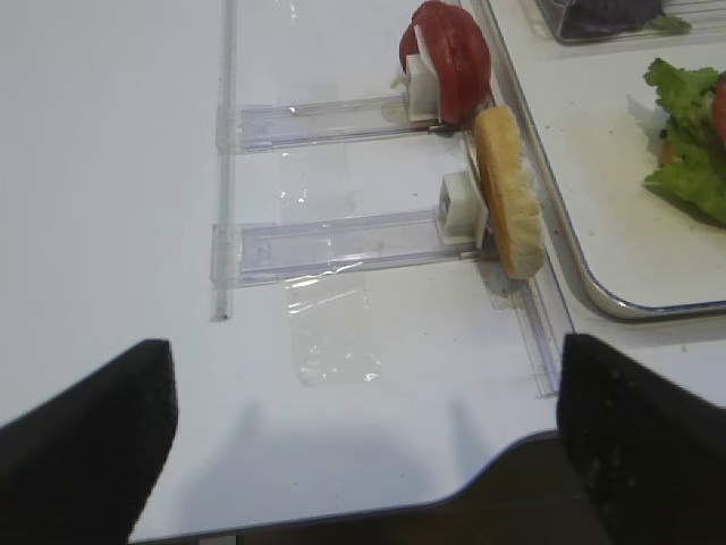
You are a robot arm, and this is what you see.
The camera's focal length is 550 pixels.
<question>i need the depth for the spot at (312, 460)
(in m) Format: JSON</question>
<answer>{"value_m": 0.26}</answer>
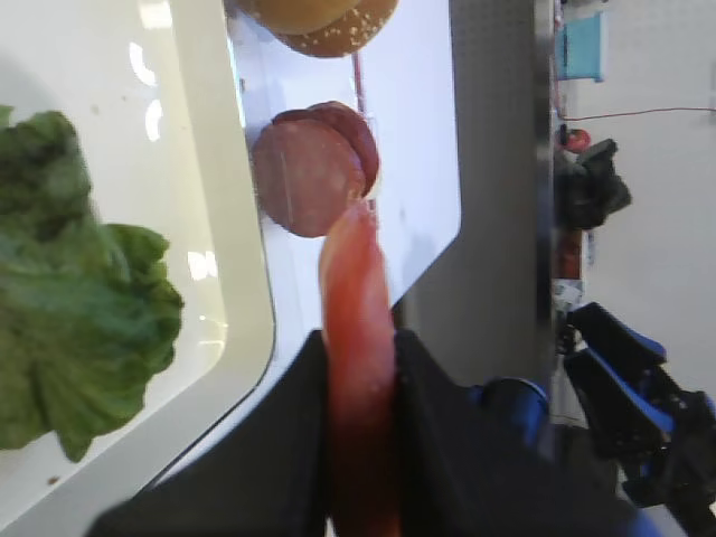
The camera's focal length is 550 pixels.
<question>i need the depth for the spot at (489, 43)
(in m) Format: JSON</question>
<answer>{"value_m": 1.28}</answer>
